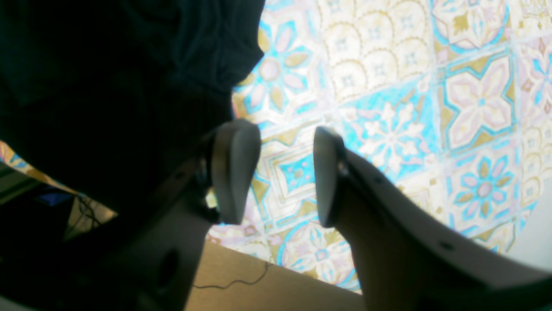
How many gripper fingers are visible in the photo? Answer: Two gripper fingers are visible.
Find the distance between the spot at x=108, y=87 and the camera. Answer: The depth is 17.3 centimetres.
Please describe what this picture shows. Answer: A black two-fingered gripper is positioned above a surface with a colourful patterned tile design, on which a dark piece of fabric lies to the left.
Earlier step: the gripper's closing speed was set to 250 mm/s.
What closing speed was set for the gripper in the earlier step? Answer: 250 mm/s.
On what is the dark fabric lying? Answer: On the patterned tile-design surface.
